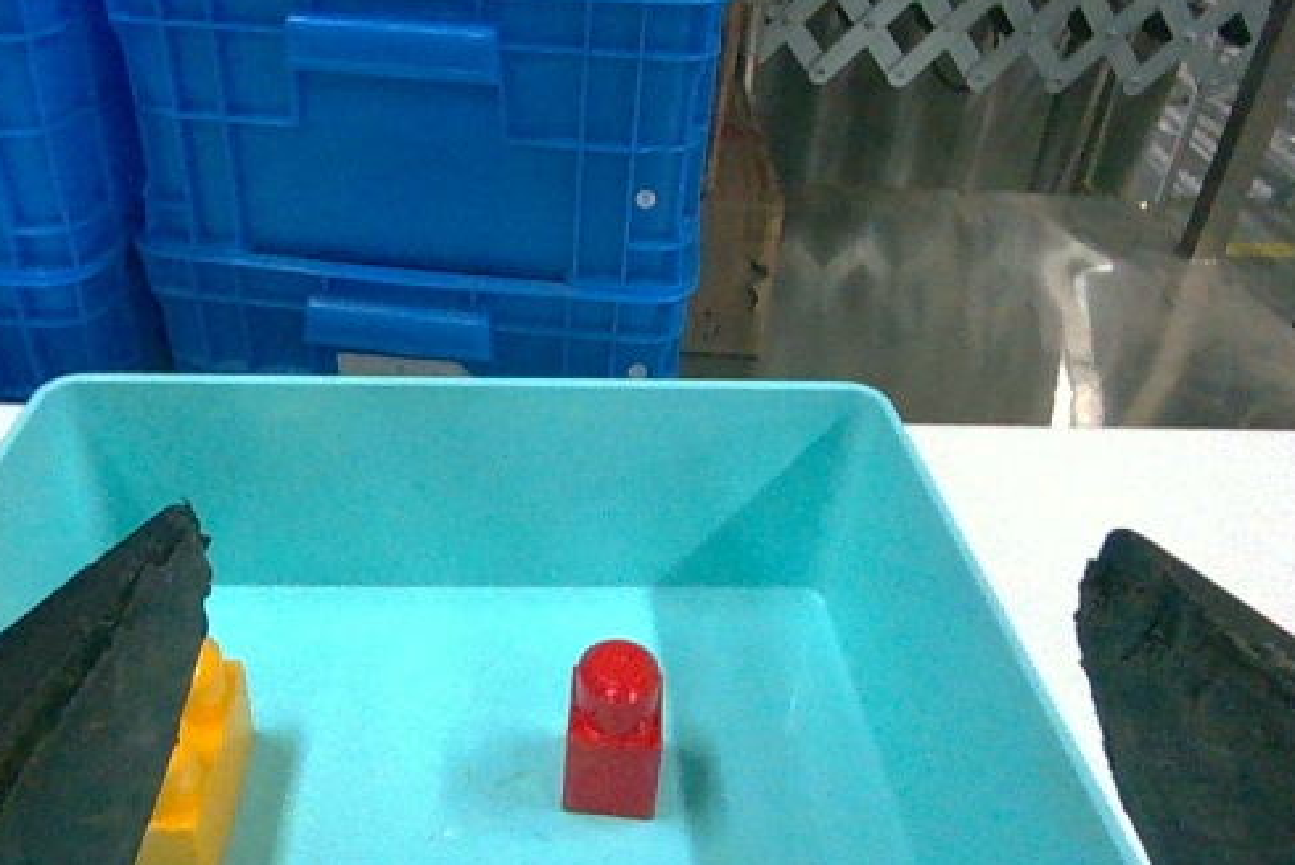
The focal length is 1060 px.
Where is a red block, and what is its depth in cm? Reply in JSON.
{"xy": [611, 731], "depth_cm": 33.7}
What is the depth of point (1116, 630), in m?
0.094
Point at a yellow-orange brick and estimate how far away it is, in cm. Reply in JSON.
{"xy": [194, 792], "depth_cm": 30.9}
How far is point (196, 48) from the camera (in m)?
0.531
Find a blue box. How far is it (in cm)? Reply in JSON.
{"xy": [455, 448], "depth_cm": 40.9}
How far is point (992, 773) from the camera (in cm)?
29.8
